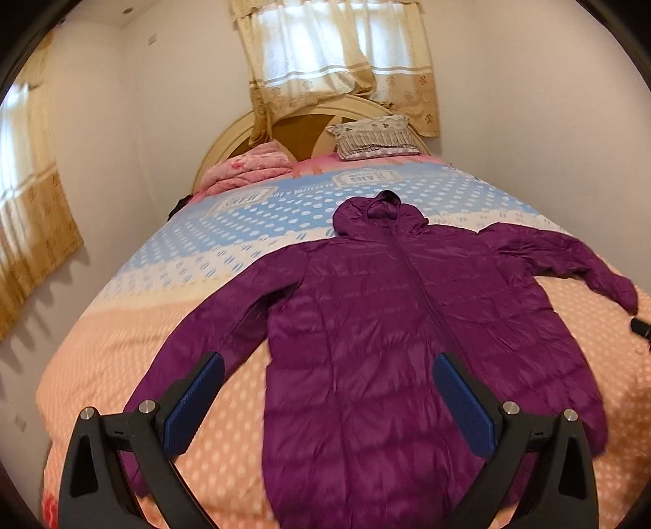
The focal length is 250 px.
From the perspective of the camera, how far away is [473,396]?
73 millimetres

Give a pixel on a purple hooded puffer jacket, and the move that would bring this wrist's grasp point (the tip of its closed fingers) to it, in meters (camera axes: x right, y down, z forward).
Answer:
[398, 326], offset (0.093, 0.024, 0.186)

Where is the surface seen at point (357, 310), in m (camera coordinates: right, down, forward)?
(0.044, 0.042, 0.363)

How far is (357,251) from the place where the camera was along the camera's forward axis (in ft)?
1.65

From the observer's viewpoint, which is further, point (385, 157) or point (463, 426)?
point (385, 157)

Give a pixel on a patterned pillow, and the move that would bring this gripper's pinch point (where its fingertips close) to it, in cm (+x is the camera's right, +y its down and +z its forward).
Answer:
(374,136), offset (31.7, -102.3, 136.4)

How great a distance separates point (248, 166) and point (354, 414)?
148.1 centimetres

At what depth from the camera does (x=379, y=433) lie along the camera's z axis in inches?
8.43

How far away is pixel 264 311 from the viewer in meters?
0.38

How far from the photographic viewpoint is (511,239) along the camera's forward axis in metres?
0.43

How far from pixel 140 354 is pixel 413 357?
18.36 inches

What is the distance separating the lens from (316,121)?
1.60 meters

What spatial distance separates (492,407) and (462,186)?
1.00 m

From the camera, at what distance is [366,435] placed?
215 millimetres

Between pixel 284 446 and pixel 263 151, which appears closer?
pixel 284 446

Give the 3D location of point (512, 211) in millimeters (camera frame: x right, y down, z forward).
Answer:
(589, -223, 624)

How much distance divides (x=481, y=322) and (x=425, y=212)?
0.47 meters

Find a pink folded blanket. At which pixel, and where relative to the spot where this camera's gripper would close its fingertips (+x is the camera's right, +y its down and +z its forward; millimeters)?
(247,166), offset (-484, -726, 1225)

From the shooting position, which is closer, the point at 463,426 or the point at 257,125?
the point at 463,426

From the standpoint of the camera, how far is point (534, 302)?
0.972 ft
